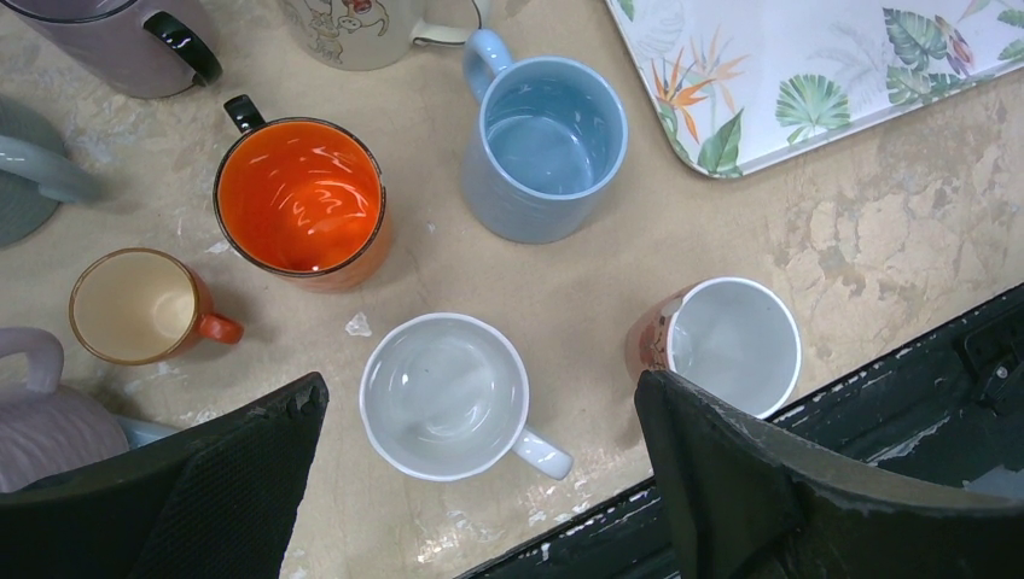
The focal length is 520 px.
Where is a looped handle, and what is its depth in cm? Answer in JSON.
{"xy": [33, 343], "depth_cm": 26.9}
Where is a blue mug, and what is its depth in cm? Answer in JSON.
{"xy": [545, 150], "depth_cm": 38.5}
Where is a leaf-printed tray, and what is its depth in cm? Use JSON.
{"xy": [773, 75], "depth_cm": 42.8}
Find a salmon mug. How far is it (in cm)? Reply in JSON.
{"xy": [144, 316], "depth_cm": 30.6}
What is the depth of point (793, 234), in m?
0.42
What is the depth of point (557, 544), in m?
0.35
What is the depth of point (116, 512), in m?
0.07
